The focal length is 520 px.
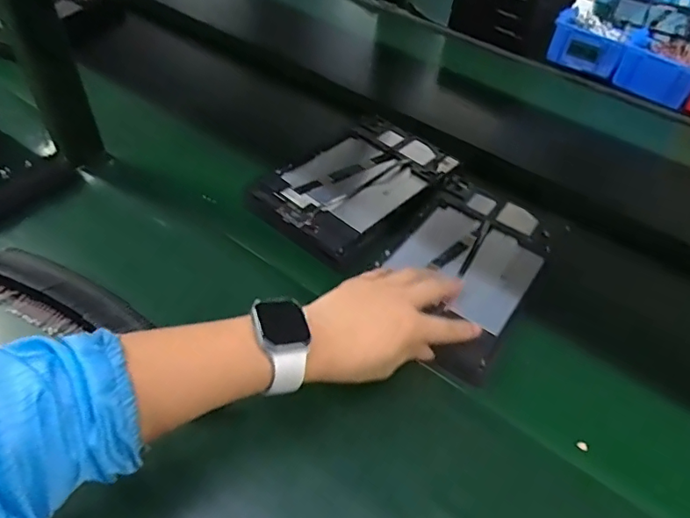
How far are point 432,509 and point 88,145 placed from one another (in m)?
0.56

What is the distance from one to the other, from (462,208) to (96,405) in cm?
43.9

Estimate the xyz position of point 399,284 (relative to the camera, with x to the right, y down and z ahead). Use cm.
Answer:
(4.8, 2.2, 44.8)

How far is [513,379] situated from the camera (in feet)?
1.52

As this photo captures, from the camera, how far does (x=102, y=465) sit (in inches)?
11.92

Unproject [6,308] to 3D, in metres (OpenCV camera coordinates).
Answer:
(-0.310, 0.045, 0.472)

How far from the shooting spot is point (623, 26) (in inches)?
36.57

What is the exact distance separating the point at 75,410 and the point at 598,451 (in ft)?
1.32

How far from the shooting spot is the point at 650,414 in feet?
1.53

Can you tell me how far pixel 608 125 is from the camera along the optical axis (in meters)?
0.95

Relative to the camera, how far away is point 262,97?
105.3cm

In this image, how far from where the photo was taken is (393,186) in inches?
24.29

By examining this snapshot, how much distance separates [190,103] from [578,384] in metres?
0.74

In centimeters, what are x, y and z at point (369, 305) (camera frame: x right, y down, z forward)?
(2.0, 3.8, 42.1)

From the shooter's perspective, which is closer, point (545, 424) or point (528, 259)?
point (545, 424)

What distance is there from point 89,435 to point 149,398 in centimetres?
3.8

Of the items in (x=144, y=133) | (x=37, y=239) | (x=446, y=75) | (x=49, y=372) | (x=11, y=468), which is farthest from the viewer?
(x=446, y=75)

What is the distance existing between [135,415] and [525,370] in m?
0.33

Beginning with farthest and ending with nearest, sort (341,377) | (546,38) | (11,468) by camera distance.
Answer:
1. (546,38)
2. (341,377)
3. (11,468)

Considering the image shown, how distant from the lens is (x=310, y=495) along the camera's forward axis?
405mm

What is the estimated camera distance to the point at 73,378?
28.9cm

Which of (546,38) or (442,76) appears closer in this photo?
(546,38)

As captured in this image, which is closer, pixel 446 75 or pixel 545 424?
pixel 545 424
